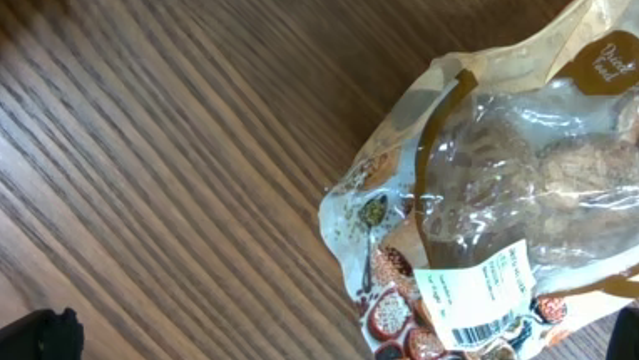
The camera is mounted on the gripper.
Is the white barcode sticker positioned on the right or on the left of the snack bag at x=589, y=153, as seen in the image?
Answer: Left
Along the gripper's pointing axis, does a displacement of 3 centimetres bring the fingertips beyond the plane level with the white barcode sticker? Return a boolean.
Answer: False
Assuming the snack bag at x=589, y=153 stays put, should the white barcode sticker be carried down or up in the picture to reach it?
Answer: Up
